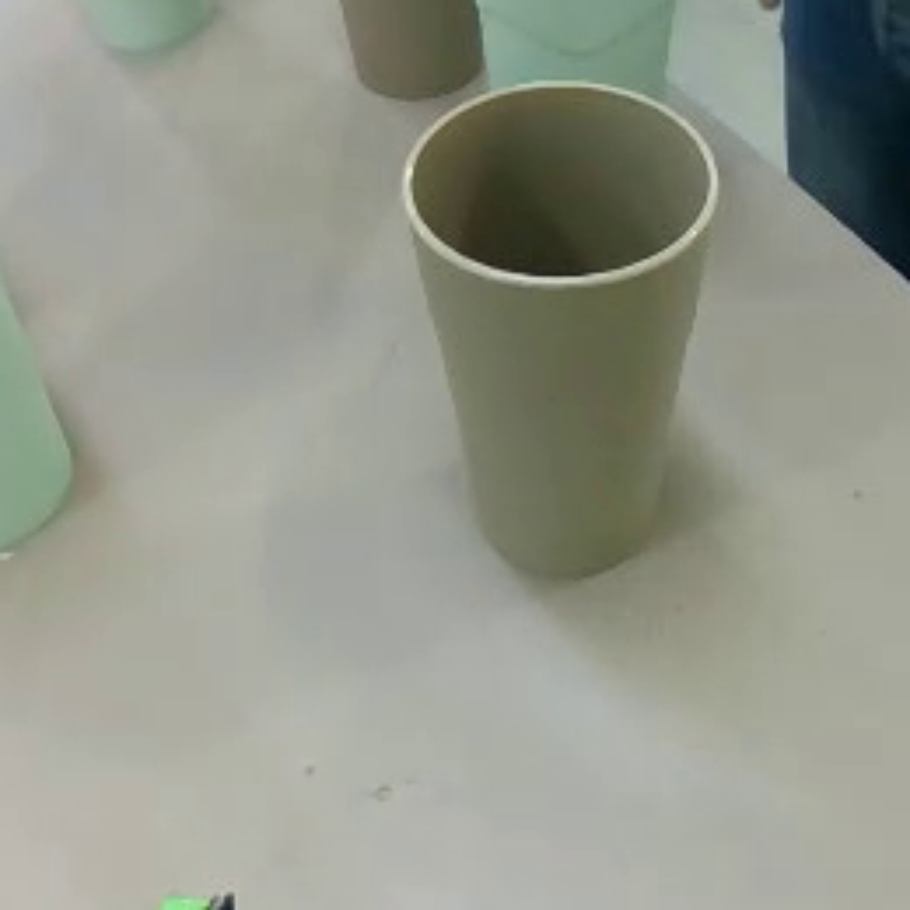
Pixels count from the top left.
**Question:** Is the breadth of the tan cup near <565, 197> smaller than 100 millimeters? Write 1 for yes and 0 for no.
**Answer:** 1

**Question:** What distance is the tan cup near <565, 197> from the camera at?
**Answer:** Roughly 39.0 centimeters.

